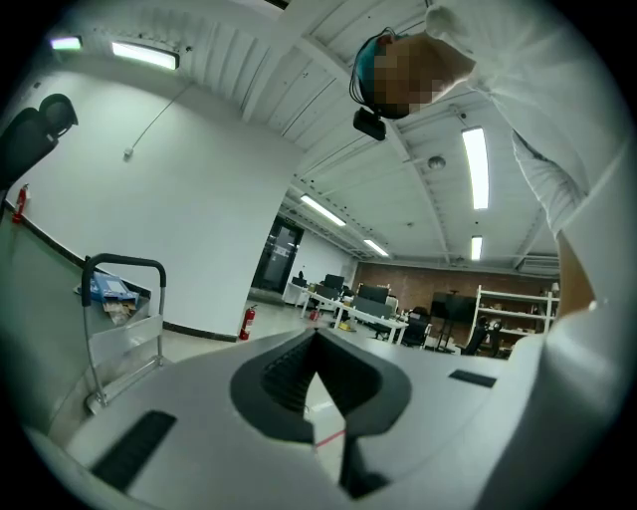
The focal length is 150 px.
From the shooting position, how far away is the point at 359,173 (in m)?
2.17

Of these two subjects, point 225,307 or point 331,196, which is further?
point 331,196

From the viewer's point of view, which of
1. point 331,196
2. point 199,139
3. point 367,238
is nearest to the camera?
point 199,139

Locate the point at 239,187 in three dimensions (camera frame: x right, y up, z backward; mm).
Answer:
(-889, 764, -1492)

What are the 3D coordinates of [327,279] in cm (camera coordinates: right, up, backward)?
(22.3, -56.7, -353.7)

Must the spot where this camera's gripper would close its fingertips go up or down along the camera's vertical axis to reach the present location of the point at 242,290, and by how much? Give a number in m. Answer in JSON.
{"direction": "down", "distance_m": 0.345}

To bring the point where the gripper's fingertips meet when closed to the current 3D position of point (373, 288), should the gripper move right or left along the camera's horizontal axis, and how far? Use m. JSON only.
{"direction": "right", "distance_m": 0.981}

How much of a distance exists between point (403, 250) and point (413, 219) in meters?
1.93

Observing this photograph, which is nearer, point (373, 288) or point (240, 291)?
point (240, 291)

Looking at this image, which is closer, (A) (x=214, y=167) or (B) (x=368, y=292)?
(A) (x=214, y=167)

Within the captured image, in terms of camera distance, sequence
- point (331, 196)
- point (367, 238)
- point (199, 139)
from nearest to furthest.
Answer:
point (199, 139) < point (331, 196) < point (367, 238)

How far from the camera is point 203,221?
129.4cm

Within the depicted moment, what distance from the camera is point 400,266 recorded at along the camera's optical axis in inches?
186.31

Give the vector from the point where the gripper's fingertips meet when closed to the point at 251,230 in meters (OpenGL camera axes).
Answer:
(-0.776, 0.340, -1.512)

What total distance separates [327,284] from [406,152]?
2911mm

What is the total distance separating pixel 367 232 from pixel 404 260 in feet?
5.80

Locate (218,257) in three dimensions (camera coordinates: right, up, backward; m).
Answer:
(-1.055, -0.020, -1.416)

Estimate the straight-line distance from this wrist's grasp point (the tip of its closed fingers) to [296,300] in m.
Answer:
4.79

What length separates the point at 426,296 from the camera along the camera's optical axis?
393.6 centimetres

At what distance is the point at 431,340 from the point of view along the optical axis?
3.23 meters

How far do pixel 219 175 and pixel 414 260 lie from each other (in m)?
5.35

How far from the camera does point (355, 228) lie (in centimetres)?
378.7

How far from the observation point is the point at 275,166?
1.74 meters

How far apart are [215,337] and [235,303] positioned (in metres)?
0.46

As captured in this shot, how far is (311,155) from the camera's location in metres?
2.08

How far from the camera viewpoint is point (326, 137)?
66.40 inches

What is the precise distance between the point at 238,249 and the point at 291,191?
6.894 ft
